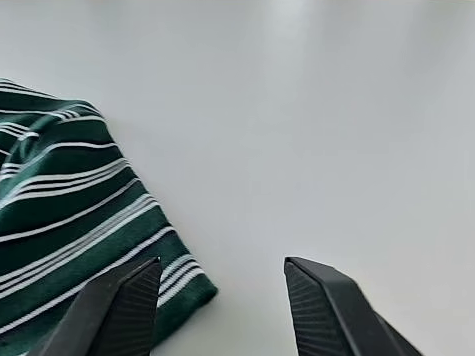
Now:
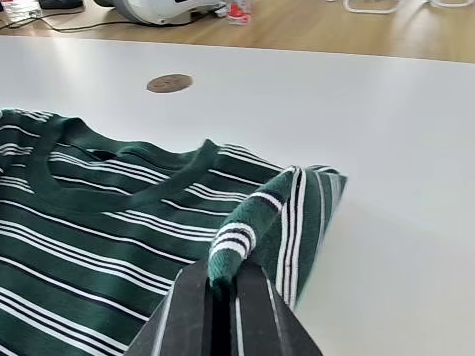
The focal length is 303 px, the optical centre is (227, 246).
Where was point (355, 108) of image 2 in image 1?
[156, 40]
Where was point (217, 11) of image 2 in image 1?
out of view
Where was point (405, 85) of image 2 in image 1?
[211, 17]
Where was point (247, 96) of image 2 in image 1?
[47, 38]
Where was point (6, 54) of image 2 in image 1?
out of view
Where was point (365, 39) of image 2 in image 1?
out of view
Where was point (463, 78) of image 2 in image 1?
[266, 7]
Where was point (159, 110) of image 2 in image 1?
out of view
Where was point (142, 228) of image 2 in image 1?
out of view
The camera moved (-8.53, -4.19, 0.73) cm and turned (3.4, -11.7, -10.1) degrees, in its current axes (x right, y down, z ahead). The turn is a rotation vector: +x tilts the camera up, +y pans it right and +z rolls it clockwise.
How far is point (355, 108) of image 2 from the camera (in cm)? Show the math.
In image 1: (156, 40)
Lens distortion: small
Corrected for the turn = (156, 40) rotated by (-3.4, 11.7, 10.1) degrees = (254, 65)
Shift in x = 254 - 355 = -101 px
Pixels from centre = 254 - 227 = 27 px
Depth = (focal length * move right - pixels from centre * move ahead) / shift = (303 * (-8.53) - 27 * 0.73) / (-101) = (-2584.59 - 19.71) / (-101) = -2604.3 / (-101) = 25.8 cm
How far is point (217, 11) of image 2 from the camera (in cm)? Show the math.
In image 1: out of view, so can't triangulate
Depth: about 49.2 cm
